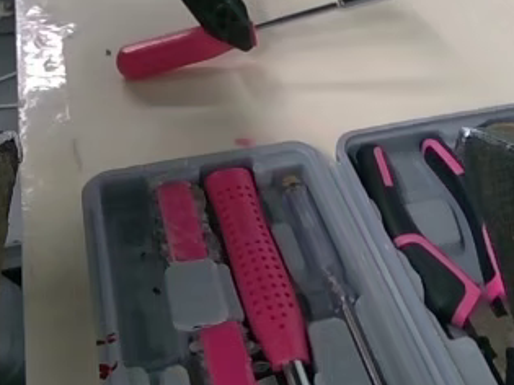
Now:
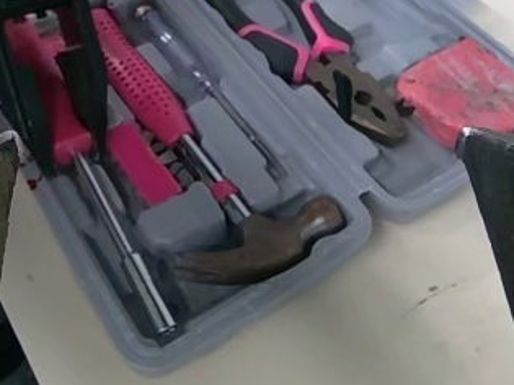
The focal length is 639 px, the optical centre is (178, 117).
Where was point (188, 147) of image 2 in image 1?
[297, 379]
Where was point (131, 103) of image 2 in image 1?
[244, 298]
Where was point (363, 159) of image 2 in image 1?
out of view
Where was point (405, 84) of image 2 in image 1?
out of view
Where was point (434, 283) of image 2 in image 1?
out of view
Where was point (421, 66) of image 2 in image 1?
out of view
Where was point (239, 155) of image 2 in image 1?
out of view
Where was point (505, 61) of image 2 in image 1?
out of view
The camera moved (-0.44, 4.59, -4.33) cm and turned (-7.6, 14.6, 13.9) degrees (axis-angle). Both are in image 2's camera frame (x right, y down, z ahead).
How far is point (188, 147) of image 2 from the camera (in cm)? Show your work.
Match in image 1: (297, 379)
Lens distortion: small
With the camera's turn undone = (297, 379) rotated by (7.6, -14.6, -13.9) degrees = (178, 266)
Shift in y = 266 - 147 = 119 px
Pixels from centre = 266 - 117 = 149 px
Depth = (focal length * move down - pixels from centre * move ahead) / shift = (639 * 4.59 - 149 * (-4.33)) / 119 = (2933.01 - (-645.17)) / 119 = 3578.18 / 119 = 30.1 cm
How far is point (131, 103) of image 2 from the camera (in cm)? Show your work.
Match in image 1: (244, 298)
Lens distortion: small
With the camera's turn undone = (244, 298) rotated by (7.6, -14.6, -13.9) degrees = (113, 209)
Shift in y = 209 - 103 = 106 px
Pixels from centre = 209 - 117 = 92 px
Depth = (focal length * move down - pixels from centre * move ahead) / shift = (639 * 4.59 - 92 * (-4.33)) / 106 = (2933.01 - (-398.36)) / 106 = 3331.37 / 106 = 31.4 cm
